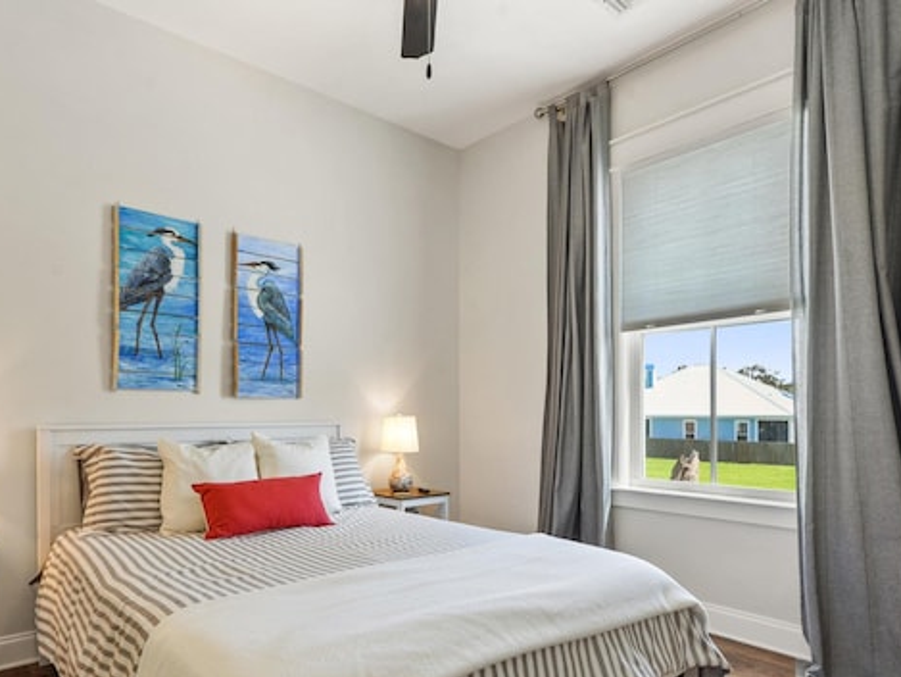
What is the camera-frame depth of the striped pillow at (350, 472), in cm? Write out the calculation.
Edge pixels: (336, 437), (359, 506)
Real span across the view ≈ 39.7 cm
Span in the image = √((359 - 336)² + (506 - 437)²) = 73 px
Focal length ≈ 580 px
Depth = focal length × real span / span in the image = 580 × 39.7 / 73 = 315.4 cm
